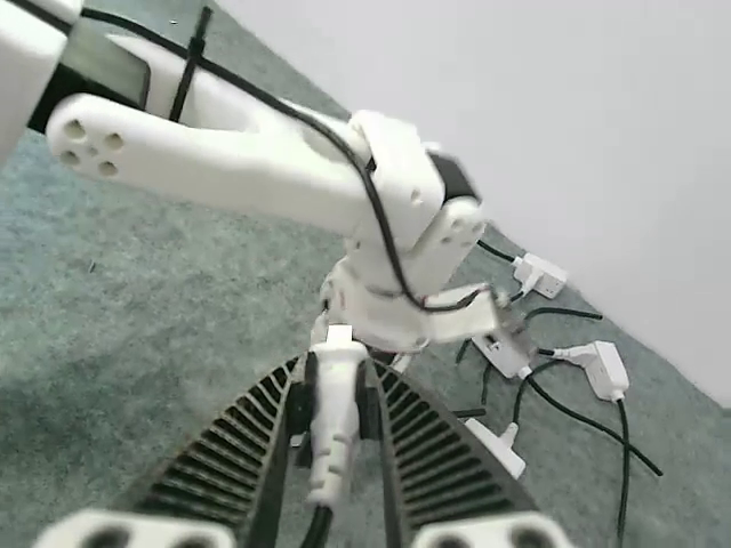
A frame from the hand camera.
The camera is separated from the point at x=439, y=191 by twenty-two centimetres.
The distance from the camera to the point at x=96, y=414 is thirty-one centimetres.
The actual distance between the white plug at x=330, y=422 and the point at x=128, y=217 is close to thirty-seven centimetres.
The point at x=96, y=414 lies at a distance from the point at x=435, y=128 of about forty-seven centimetres.
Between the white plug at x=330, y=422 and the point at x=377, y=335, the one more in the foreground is the white plug at x=330, y=422.
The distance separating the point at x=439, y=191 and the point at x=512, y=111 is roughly thirty-nine centimetres.
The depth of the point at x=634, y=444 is forty-five centimetres.
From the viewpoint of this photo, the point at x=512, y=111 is fifty-six centimetres away.
